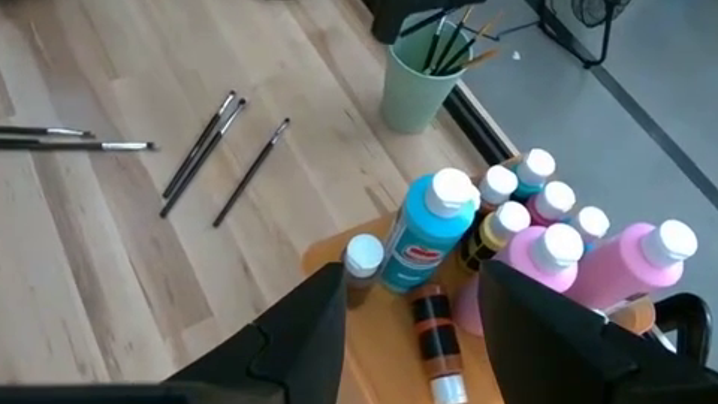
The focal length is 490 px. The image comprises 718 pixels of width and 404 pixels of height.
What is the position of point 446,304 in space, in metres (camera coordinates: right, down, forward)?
(0.075, 0.087, 0.412)

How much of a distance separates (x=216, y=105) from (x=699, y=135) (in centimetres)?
186.1

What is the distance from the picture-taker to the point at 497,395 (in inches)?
16.34

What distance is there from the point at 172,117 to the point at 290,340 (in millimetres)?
481

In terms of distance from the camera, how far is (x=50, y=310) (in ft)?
1.307

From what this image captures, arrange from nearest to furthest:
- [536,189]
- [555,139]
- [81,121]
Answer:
[536,189], [81,121], [555,139]

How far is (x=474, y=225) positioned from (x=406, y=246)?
0.323 ft

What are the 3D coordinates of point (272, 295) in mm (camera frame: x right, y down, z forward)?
(-75, 82, 430)

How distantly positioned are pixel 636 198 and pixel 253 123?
4.785ft

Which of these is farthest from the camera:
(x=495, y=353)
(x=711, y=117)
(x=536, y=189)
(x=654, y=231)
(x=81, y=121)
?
(x=711, y=117)

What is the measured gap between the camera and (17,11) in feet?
1.770

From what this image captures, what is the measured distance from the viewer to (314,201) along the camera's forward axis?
48.0 centimetres

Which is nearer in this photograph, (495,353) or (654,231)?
(495,353)

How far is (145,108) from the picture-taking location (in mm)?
503

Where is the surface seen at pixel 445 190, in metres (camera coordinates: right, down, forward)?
(0.056, -0.007, 0.312)

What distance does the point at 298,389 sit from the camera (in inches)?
2.52

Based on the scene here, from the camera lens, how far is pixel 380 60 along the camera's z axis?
583mm

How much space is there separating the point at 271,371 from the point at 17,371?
41.4 centimetres

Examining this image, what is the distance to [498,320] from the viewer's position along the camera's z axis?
3.61 inches

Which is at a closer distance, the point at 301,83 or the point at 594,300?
the point at 594,300

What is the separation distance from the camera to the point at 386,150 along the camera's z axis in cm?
52.1

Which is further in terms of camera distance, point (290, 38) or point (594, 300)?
point (290, 38)

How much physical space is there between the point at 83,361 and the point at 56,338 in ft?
0.096
